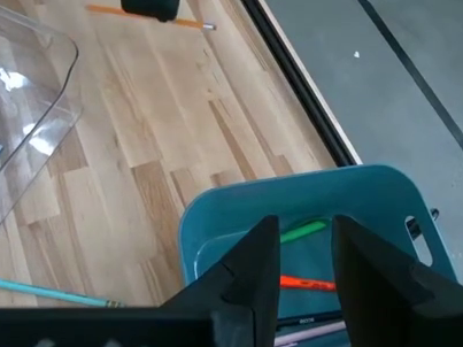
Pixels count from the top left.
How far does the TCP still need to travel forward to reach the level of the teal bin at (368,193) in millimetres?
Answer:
about 334 millimeters
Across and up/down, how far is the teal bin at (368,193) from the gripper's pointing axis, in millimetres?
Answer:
right: 107 millimeters, then down: 142 millimeters
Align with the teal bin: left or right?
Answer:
right
